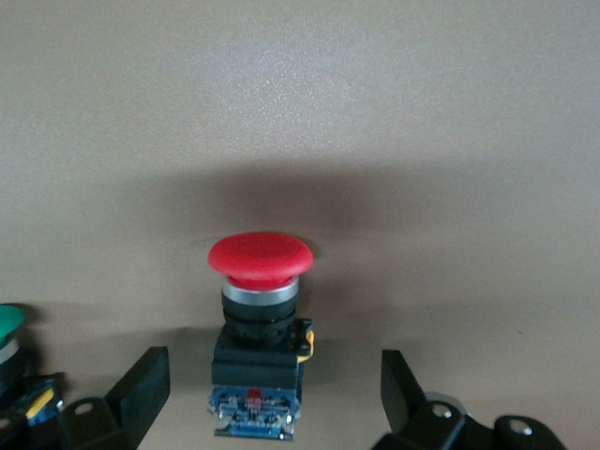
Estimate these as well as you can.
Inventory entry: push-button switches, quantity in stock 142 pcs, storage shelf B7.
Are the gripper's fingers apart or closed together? The gripper's fingers are apart.
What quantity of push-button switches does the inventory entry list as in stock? The entry lists 142 pcs in stock.
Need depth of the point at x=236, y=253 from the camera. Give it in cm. About 13.7 centimeters from the camera.
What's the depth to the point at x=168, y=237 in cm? 15.5 centimeters from the camera.
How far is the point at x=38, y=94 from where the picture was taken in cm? It's 14.2 centimeters away.
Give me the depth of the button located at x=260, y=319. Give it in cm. It's 13.6 centimeters away.
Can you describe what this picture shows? A red mushroom-shaped push button with a black and blue base is on a plain greyish-beige surface, with black gripper fingers at the bottom and part of a green button at the left edge.
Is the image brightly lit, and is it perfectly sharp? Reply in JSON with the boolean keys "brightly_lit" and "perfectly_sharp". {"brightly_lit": false, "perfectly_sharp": false}
